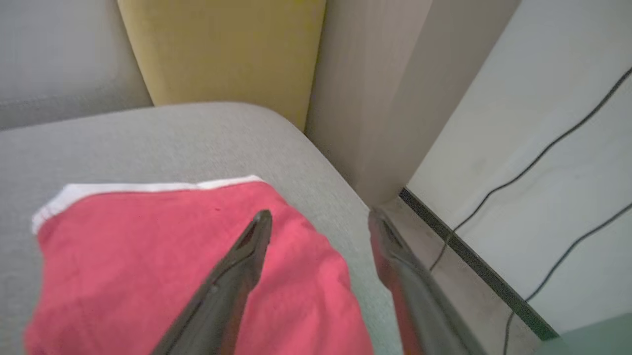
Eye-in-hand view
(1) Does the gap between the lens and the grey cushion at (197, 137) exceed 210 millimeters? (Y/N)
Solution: Y
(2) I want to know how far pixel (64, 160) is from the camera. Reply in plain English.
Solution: Maybe 228 millimeters.
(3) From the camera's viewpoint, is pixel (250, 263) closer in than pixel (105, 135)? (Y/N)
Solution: Y
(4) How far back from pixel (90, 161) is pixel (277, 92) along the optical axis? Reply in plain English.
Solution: Approximately 214 millimeters.
